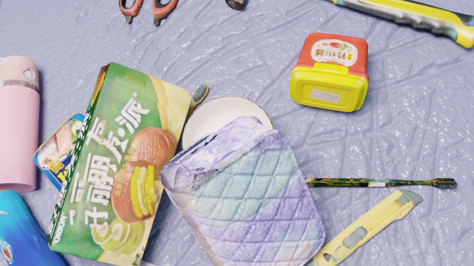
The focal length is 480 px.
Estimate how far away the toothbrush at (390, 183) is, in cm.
58.5
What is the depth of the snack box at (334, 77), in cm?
60.9
